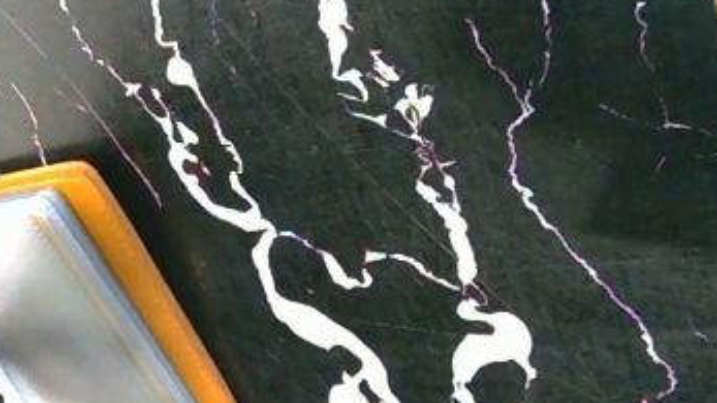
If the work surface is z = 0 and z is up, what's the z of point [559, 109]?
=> ~0.000m
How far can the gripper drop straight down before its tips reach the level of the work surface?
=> ~0.060m
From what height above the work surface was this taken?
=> ~0.149m
